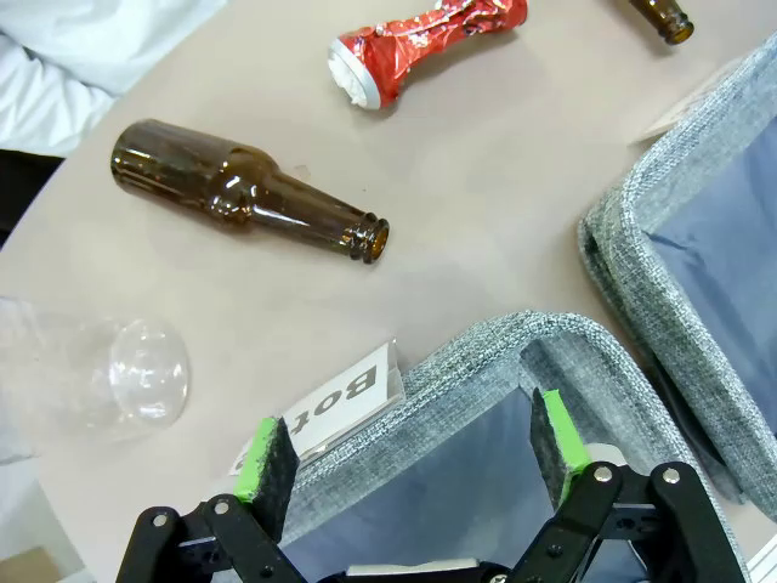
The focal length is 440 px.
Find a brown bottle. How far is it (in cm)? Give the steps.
Location: (244, 193)
Opposite edges: (239, 226), (264, 152)
Size in pixels = √((264 - 239)² + (226 - 152)²) = 78 px
Actual size ≈ 4.4 cm
Depth = focal length × actual size / size in pixels = 440 × 4.4 / 78 = 24.8 cm
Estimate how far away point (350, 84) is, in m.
0.239
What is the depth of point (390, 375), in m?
0.196
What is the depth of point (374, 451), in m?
0.240
